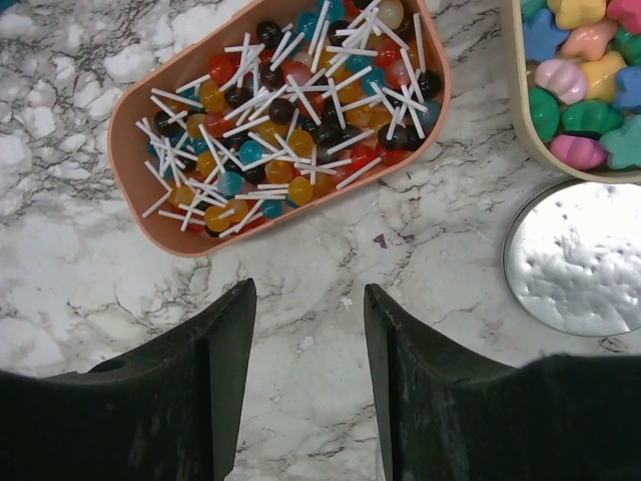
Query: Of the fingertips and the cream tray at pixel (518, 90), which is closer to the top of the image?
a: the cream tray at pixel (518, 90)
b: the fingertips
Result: a
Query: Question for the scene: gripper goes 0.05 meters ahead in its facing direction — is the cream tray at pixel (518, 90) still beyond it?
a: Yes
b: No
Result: a
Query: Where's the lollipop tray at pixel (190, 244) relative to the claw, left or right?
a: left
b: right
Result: a
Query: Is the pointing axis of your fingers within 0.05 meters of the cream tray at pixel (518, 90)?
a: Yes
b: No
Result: b
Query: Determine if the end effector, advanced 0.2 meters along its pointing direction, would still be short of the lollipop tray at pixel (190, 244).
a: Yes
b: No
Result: b
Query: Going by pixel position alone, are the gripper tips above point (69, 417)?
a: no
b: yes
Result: b
